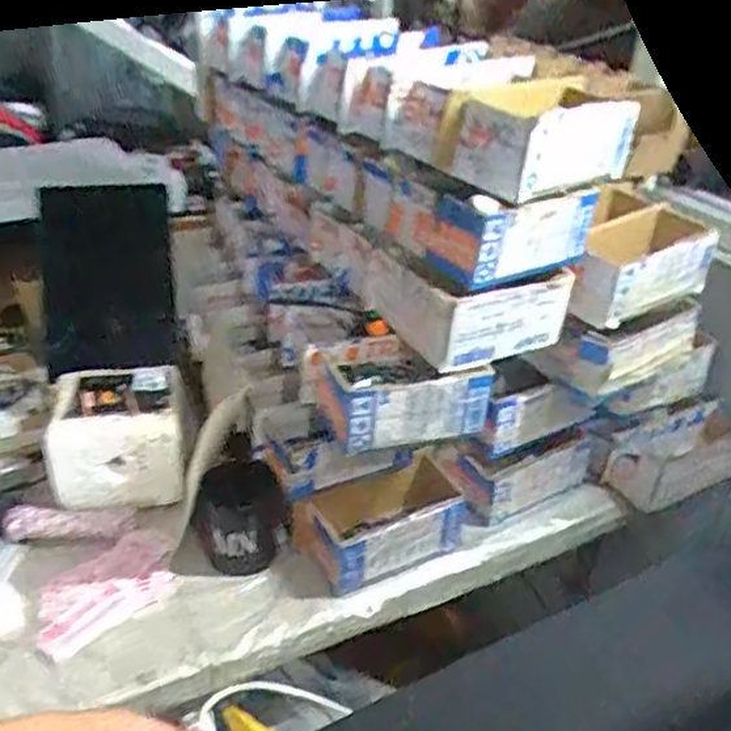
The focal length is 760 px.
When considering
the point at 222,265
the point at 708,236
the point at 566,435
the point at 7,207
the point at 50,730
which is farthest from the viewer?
the point at 7,207

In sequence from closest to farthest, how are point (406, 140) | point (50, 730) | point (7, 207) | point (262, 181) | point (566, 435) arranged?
point (50, 730), point (406, 140), point (566, 435), point (262, 181), point (7, 207)

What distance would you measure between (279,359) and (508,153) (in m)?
0.354

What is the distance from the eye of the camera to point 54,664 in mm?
702

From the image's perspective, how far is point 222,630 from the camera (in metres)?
0.758

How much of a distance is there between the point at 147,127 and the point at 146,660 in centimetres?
155.0

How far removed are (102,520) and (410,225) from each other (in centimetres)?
47.6

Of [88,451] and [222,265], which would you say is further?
[222,265]

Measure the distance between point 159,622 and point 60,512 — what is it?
186 mm

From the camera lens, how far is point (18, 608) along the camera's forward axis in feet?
2.543

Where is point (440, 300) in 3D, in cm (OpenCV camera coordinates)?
(6.9, -5.9, 69.2)

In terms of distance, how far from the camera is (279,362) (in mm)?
876

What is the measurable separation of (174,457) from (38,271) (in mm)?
511

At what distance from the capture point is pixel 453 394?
73.3cm

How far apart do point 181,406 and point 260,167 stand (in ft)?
1.120

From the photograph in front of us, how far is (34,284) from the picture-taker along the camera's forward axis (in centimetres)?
124.6

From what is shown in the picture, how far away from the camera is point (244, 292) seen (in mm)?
1007

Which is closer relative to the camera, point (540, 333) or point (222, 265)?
point (540, 333)

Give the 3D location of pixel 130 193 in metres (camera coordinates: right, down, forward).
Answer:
(-0.308, -0.225, 0.993)

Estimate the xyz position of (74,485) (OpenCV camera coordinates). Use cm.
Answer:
(-33.6, 13.8, 87.2)

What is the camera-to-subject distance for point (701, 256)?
81.9cm

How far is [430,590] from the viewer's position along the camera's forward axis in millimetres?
825

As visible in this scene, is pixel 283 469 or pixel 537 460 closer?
pixel 283 469
